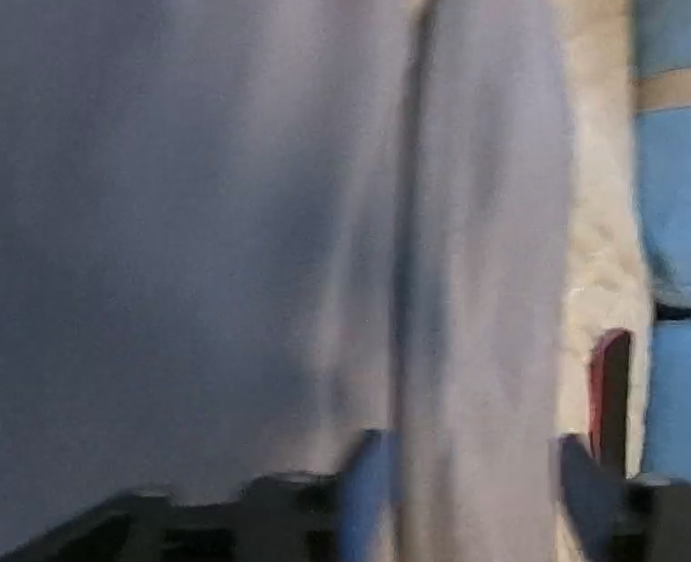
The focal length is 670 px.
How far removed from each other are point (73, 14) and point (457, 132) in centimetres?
16.1

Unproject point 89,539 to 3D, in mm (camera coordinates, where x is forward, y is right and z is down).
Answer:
(83, -36, 34)

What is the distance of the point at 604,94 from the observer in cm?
51.0

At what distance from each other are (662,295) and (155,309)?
19.30 inches

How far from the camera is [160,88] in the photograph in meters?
0.154

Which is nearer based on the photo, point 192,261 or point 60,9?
point 60,9

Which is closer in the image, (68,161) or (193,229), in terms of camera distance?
(68,161)

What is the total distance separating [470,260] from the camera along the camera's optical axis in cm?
27.3

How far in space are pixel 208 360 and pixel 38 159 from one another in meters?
0.061

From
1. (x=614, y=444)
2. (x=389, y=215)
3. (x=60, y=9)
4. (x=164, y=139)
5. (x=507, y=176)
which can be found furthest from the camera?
(x=614, y=444)

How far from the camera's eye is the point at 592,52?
0.504 m

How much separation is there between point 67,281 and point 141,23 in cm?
6.3

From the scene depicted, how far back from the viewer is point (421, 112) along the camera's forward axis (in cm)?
22.9

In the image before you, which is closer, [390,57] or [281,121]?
[281,121]

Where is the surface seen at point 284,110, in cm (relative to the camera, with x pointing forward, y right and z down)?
(18.4, -1.8, -4.7)

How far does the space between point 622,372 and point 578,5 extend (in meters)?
0.299

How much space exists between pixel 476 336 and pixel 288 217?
4.93 inches

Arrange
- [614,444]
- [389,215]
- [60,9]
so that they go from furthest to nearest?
[614,444] → [389,215] → [60,9]

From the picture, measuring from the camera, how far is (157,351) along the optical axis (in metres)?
0.148

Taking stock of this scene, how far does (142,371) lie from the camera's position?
0.145m

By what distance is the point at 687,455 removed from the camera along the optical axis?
45.9cm

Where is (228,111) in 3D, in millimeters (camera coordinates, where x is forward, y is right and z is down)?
(169, -31, -43)

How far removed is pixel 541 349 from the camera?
0.311m
